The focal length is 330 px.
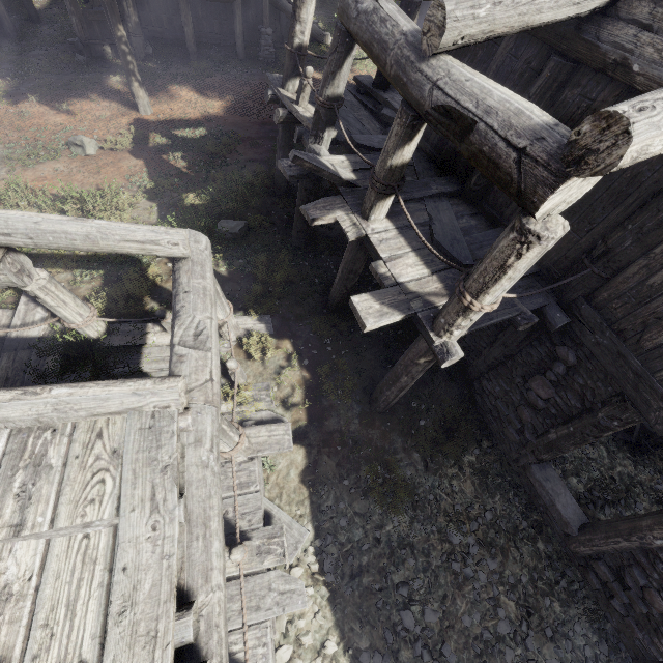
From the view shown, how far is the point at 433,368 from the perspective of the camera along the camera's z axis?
678 centimetres

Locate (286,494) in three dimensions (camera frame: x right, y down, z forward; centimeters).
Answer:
(-81, 294, 598)

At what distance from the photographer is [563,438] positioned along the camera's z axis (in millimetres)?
5348

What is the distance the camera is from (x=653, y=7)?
3.49 metres

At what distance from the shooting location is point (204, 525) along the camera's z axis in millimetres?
2955

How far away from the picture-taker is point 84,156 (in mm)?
10438

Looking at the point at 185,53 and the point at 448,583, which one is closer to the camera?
the point at 448,583

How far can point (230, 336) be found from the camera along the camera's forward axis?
602cm

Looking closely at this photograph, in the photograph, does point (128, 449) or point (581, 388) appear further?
point (581, 388)

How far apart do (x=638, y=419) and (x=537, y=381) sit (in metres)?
1.36

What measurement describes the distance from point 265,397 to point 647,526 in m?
6.02

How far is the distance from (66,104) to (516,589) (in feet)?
63.4

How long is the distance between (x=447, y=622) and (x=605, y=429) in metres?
4.12

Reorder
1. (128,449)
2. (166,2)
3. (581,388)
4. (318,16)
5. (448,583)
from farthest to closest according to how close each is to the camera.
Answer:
(318,16), (166,2), (448,583), (581,388), (128,449)

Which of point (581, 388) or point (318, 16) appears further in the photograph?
point (318, 16)

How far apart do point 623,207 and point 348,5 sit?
448 cm

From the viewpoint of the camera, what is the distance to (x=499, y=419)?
653 cm

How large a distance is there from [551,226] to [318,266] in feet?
19.2

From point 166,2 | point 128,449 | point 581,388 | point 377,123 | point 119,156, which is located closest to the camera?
point 128,449

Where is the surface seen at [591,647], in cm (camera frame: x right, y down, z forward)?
(454, 554, 580)

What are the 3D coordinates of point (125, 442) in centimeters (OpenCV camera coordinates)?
(-179, 97, 289)

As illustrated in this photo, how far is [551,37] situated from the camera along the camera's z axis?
170 inches

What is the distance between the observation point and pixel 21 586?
223cm
